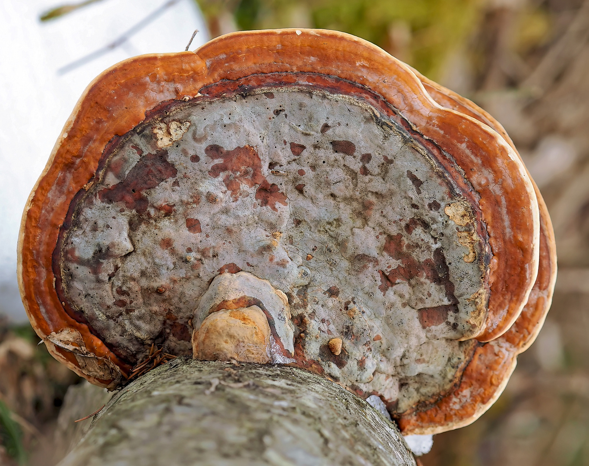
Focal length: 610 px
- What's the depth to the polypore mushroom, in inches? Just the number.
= 8.1
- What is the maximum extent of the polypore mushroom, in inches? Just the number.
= 6.7
